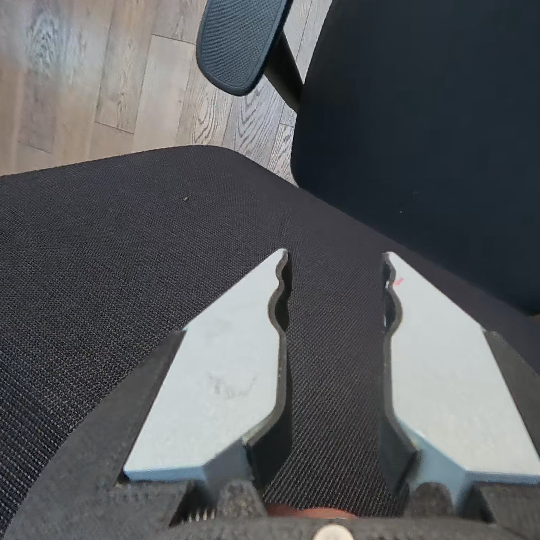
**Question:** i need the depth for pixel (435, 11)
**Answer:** Along the camera's viewing axis, pixel (435, 11) is 18.1 inches out.

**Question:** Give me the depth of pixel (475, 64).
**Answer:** The camera is separated from pixel (475, 64) by 17.2 inches.

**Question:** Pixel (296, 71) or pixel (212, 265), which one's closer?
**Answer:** In this photo, of pixel (212, 265) and pixel (296, 71), the one closer to the camera is pixel (212, 265).

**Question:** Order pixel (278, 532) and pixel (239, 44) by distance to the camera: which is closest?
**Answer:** From the camera's viewpoint, the closer of pixel (278, 532) and pixel (239, 44) is pixel (278, 532).

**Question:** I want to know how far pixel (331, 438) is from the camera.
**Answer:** The estimated depth of pixel (331, 438) from the camera is 7.0 inches.

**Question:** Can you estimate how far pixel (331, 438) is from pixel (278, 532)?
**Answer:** Pixel (278, 532) and pixel (331, 438) are 5.5 inches apart.

